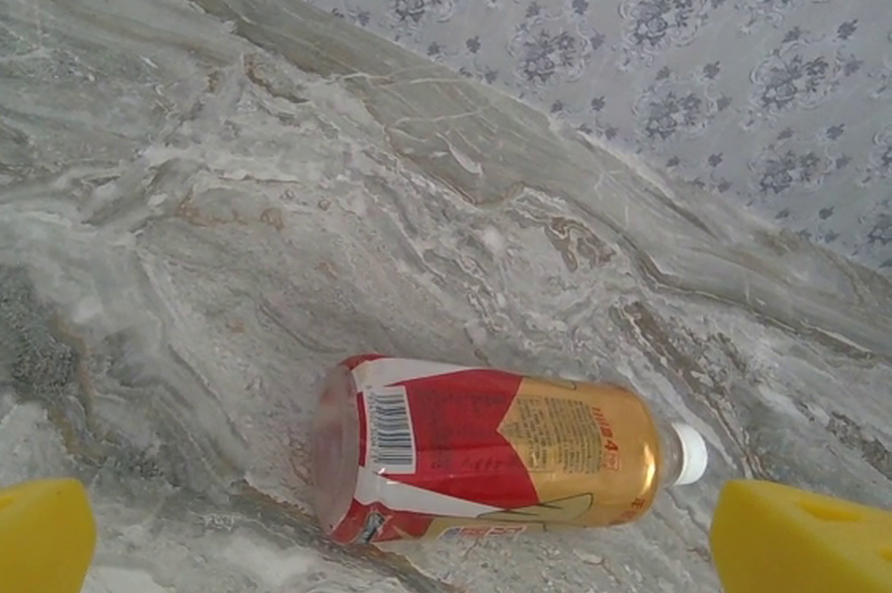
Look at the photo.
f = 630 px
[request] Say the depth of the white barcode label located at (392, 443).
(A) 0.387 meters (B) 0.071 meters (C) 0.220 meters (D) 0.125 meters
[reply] C
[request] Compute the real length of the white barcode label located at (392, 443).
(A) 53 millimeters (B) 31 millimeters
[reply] B
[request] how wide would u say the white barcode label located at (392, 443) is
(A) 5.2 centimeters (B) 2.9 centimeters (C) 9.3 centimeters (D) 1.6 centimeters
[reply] D
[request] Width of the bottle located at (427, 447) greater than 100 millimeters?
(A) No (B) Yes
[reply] A
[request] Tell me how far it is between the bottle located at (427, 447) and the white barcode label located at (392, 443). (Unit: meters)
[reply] 0.013 meters
